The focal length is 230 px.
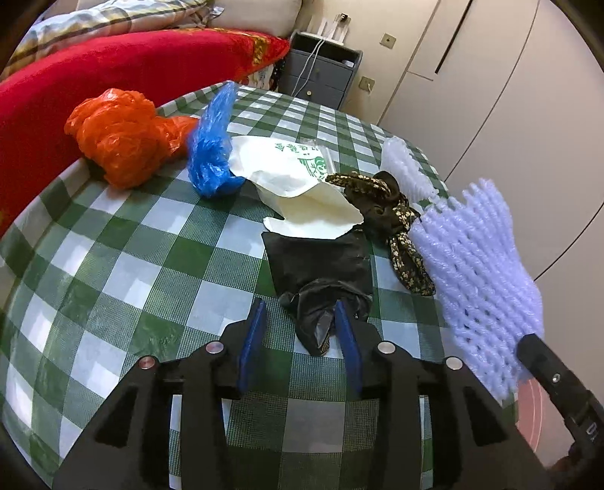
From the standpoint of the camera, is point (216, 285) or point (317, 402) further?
point (216, 285)

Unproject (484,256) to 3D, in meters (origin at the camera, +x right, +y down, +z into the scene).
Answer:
(0.104, 0.006, 0.104)

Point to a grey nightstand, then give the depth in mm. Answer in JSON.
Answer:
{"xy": [321, 75], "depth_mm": 872}

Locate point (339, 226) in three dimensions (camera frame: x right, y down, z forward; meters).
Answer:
(0.029, -0.015, 0.181)

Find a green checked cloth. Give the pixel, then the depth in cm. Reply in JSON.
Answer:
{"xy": [113, 264], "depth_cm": 11.1}

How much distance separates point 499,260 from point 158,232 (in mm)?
220

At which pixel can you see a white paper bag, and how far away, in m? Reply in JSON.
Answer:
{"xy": [298, 176], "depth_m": 0.156}

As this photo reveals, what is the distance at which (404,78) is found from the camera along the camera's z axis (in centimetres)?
101.7

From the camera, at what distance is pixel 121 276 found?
109 mm

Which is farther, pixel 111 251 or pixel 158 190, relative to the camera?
pixel 158 190

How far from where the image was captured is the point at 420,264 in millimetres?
163

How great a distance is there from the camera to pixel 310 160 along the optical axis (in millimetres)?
214

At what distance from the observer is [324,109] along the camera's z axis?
1.416 ft

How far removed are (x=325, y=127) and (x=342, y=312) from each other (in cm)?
33.8

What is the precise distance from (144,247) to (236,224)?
68 millimetres

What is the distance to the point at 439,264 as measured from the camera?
0.11 m

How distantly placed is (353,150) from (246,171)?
208mm

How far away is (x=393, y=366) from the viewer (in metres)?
0.07

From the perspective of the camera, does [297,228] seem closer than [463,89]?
Yes

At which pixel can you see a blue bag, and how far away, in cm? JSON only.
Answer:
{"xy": [211, 150], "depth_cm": 14.2}

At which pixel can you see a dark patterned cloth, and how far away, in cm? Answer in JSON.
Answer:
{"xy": [381, 203], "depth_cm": 18.8}

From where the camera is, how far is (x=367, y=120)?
4.372 feet

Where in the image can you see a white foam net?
(404, 166)
